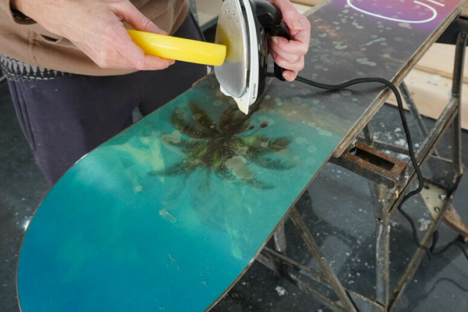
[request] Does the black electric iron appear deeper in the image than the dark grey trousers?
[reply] No.
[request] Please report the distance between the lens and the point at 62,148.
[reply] 120.2cm.
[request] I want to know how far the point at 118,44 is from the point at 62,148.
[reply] 45.1cm.
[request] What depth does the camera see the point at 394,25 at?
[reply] 129.3cm.
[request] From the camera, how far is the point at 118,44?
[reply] 86.7cm.
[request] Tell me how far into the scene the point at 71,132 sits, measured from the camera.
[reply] 118.6cm.
